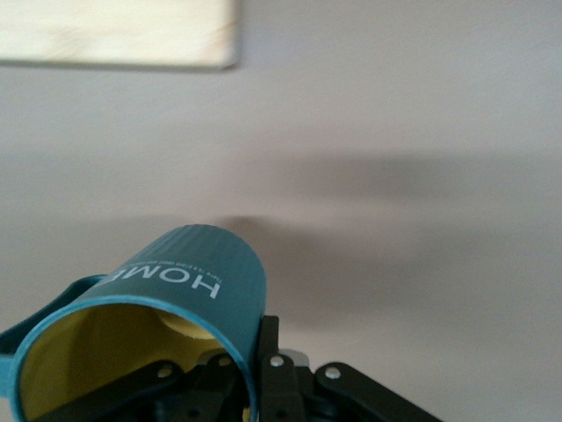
Where along the depth axis is the spot at pixel (x=59, y=83), counting from the camera? around 8.3in
If you measured straight from the board at (x=115, y=30) to the spot at pixel (x=210, y=178) with a ruler, what would you get? around 4.0in
I want to know how far the cup at (x=189, y=285) is from the camera. around 4.7in
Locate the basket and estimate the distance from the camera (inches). no basket in this image
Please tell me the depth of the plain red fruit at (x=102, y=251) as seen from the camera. no plain red fruit in this image
Camera-to-spot at pixel (x=166, y=316) range? around 7.9in
